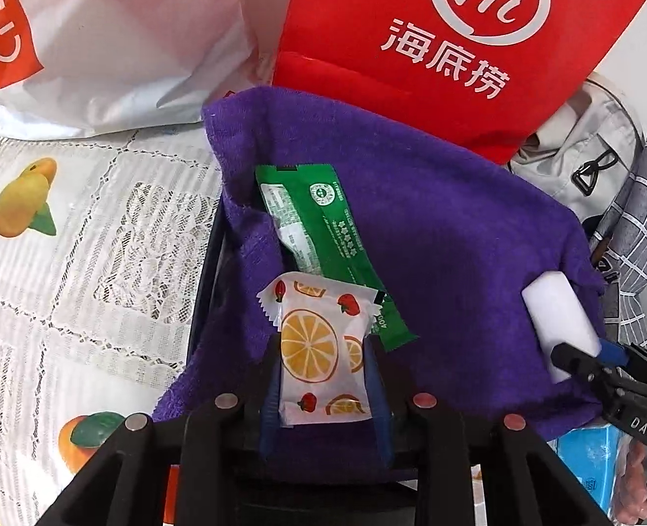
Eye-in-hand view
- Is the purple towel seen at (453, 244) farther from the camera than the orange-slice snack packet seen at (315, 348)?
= Yes.
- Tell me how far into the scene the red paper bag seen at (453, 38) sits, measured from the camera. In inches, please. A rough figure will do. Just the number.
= 6
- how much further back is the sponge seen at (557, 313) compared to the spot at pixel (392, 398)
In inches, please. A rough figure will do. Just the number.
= 4
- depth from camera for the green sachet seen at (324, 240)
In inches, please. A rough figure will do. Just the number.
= 6
